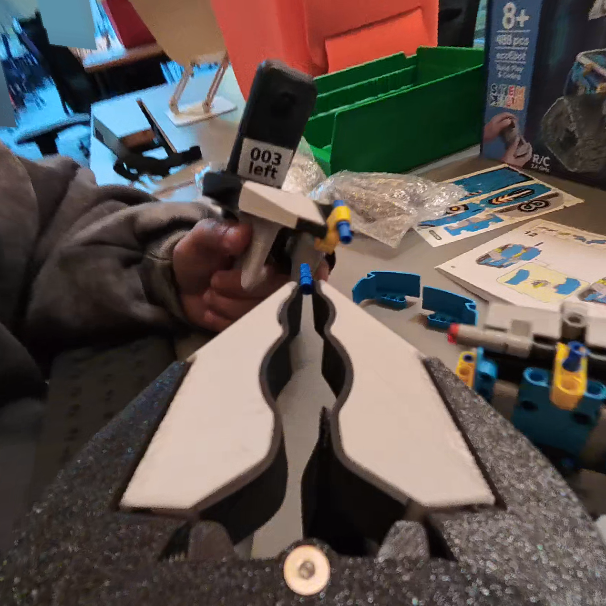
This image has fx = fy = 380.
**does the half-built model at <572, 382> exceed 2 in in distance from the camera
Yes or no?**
Yes

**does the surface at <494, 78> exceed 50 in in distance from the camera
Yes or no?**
No

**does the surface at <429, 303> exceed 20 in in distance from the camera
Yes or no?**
No

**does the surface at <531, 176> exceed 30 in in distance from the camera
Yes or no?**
No

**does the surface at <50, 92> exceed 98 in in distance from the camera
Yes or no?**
Yes

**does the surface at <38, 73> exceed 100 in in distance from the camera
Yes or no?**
Yes

